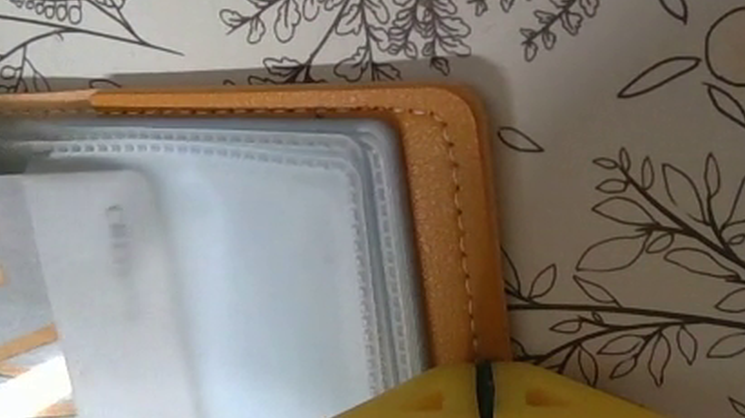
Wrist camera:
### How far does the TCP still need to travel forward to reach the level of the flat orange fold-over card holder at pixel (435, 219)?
6 mm

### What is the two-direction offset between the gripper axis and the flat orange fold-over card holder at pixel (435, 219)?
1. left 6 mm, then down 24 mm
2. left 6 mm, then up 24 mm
2. left 6 mm, then up 24 mm

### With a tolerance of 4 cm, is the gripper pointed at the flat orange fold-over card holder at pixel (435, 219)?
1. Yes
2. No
1. Yes

